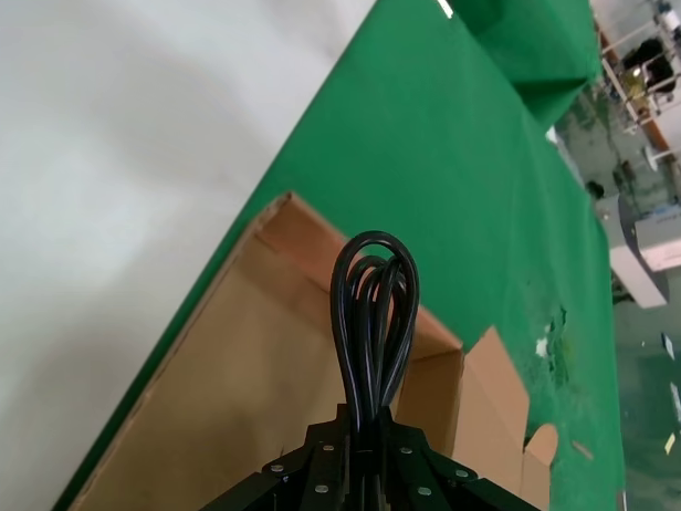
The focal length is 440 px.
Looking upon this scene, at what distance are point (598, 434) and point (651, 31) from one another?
5647 millimetres

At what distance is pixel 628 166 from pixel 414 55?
4.814 metres

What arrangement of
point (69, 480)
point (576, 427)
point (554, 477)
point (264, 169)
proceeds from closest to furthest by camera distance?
1. point (69, 480)
2. point (264, 169)
3. point (554, 477)
4. point (576, 427)

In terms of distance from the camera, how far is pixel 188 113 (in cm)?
28.5

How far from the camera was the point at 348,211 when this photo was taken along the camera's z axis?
36.3cm

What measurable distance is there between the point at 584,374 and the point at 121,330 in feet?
1.863

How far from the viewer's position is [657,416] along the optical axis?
277.4 cm

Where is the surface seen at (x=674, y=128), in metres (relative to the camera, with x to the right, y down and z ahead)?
(3.798, -1.438, 4.880)

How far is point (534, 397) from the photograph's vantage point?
0.466 metres

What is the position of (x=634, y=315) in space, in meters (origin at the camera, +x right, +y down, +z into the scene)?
(2.096, 0.431, 3.064)

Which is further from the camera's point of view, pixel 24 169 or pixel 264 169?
pixel 264 169

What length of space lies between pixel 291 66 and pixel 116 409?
11.59 inches

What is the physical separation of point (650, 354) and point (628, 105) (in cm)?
317.3

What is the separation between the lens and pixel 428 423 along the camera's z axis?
0.304 m

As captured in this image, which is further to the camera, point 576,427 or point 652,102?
point 652,102

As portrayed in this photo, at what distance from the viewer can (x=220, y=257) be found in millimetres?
269

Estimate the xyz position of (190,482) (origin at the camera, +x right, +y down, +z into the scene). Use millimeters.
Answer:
(-76, 116, 218)

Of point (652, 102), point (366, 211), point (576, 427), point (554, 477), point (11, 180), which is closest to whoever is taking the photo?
point (11, 180)

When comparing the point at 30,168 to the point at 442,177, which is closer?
the point at 30,168

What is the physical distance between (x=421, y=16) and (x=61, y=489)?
623 millimetres

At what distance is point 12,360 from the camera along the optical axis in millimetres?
185

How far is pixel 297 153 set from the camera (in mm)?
343

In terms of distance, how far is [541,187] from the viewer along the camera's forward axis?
0.667m
